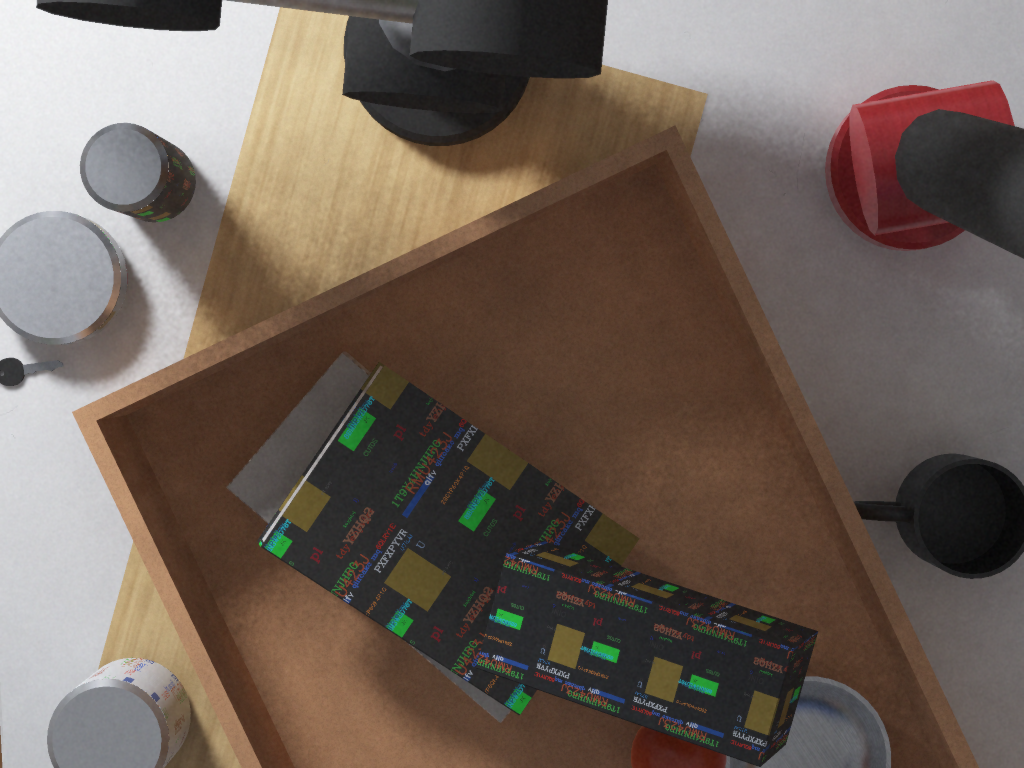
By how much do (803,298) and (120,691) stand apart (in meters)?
0.50

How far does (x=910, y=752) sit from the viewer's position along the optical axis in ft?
5.27

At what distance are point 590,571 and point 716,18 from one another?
0.38 meters

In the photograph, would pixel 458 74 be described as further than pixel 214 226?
No

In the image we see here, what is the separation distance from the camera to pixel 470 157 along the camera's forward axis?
1.60 metres

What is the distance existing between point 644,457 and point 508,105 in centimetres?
24.3

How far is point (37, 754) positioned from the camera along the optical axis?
1.61 m

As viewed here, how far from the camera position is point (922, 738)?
1.60 m

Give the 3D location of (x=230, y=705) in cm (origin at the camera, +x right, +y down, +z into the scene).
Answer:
(-16.9, 19.3, 148.8)

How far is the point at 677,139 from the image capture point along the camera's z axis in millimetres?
1482

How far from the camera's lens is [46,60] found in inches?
63.07

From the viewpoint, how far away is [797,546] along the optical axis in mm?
1603

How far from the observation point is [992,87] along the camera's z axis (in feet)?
4.83

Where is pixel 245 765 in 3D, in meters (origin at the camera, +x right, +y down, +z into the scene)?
(-0.160, 0.229, 1.488)

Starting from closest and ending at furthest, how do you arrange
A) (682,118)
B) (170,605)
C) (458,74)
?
(458,74), (170,605), (682,118)

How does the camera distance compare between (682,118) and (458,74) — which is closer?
(458,74)

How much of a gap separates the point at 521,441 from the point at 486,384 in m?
0.04
